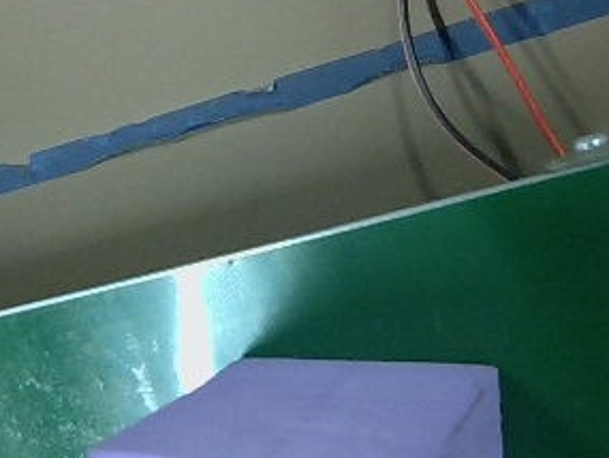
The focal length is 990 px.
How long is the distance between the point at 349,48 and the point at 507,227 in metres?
0.10

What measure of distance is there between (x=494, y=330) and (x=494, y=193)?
28mm

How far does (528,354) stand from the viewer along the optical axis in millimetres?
202

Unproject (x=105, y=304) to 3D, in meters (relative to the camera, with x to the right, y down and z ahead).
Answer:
(-0.047, 0.018, 0.235)

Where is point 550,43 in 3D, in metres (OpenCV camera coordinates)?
(0.067, -0.050, 0.265)

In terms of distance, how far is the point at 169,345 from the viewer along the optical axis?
230 millimetres

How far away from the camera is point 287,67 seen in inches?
11.49

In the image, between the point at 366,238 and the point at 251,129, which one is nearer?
the point at 366,238

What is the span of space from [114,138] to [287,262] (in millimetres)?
118

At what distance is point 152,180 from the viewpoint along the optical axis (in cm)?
31.2

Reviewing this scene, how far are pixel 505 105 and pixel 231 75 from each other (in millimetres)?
83

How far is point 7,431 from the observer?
248mm

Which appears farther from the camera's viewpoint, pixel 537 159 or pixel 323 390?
pixel 537 159

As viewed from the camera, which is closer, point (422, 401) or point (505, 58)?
point (422, 401)

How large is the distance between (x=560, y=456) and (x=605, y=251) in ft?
0.14

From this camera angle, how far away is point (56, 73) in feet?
1.05

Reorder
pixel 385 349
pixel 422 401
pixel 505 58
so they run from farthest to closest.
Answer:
1. pixel 505 58
2. pixel 385 349
3. pixel 422 401

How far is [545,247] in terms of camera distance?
19.9 centimetres

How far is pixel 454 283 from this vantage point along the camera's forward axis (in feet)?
0.68

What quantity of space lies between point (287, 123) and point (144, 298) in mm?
85

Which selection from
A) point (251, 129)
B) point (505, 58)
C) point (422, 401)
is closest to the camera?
point (422, 401)

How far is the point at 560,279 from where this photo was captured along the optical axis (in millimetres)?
198

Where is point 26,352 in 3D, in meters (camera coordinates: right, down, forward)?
(-0.068, 0.030, 0.244)
